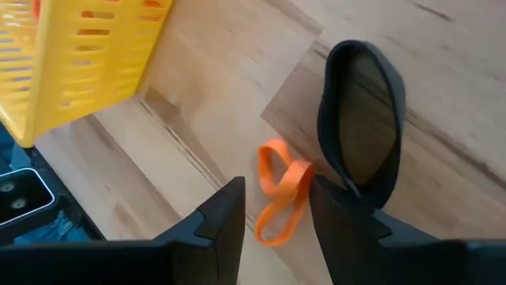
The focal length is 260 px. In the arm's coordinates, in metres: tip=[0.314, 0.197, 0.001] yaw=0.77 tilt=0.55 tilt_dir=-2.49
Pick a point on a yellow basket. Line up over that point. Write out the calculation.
Yellow basket: at (74, 56)
Spot straight below the gripper: (282, 186)
Offset right in the image ≈ -0.066 m
Offset up in the image ≈ 0.053 m
Image right, in the arm's axes = (cos(yaw), sin(yaw)) = (cos(0.77), sin(0.77)) = (0.718, 0.696)
Image up, in the arm's axes = (-sin(yaw), cos(yaw)) = (-0.696, 0.718)
Move = offset right × image right + offset up × image up = -0.066 × (0.718, 0.696) + 0.053 × (-0.696, 0.718) = (-0.084, -0.008) m
Goal = tip + move = (0.314, 0.197) + (-0.084, -0.008) = (0.230, 0.189) m
Distance to move = √((-0.084)² + (-0.008)²) = 0.084 m
Lined up to begin with (within 0.02 m)? 0.084 ≥ 0.02, so no
